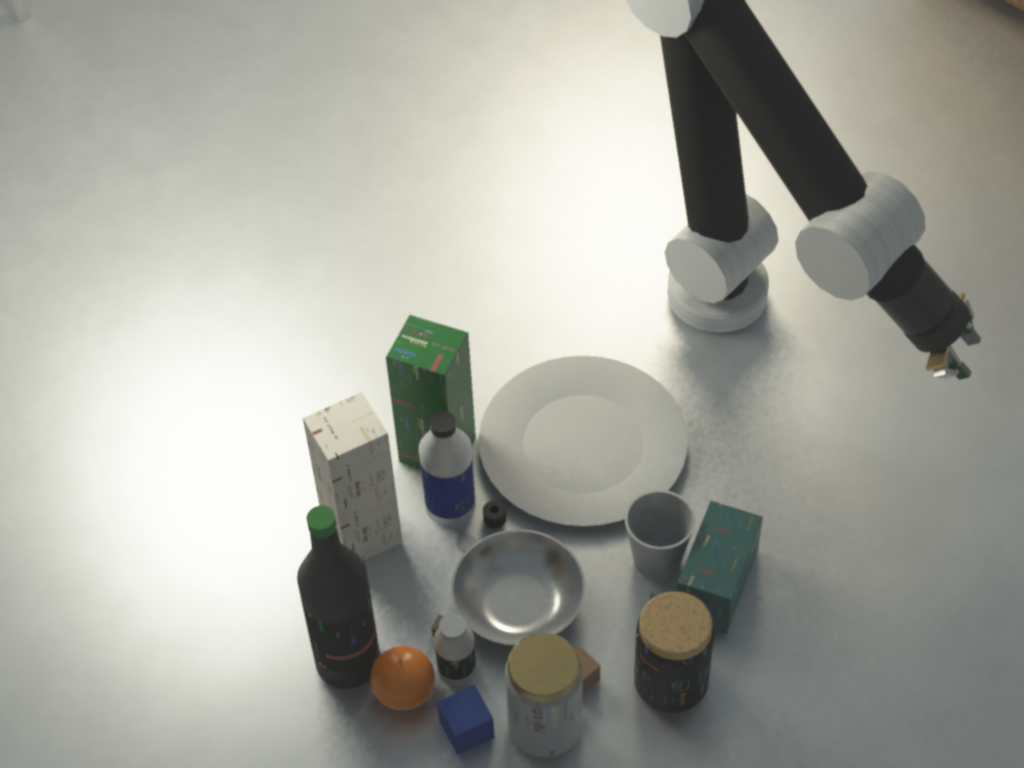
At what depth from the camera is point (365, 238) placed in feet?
8.591

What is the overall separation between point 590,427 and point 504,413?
4.31 inches

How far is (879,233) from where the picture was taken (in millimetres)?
2108

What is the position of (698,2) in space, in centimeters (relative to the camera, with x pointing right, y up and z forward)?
(20.6, 42.2, 212.9)

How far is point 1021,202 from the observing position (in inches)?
103.42

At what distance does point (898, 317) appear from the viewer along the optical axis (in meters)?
2.192

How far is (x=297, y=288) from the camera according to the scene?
256.8 cm

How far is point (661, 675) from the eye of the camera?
6.909 ft

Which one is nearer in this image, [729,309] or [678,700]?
[678,700]

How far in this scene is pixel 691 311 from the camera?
2486 millimetres

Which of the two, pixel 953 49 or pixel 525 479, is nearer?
pixel 525 479

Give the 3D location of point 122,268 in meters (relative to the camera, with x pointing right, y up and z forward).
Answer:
(-0.525, 0.156, 2.597)

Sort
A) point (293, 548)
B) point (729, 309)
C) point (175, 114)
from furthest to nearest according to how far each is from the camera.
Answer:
point (175, 114) → point (729, 309) → point (293, 548)

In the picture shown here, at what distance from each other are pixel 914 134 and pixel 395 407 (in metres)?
0.900

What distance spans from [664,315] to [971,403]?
1.338ft

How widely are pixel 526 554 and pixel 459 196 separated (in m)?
0.598

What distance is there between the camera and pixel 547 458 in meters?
2.386
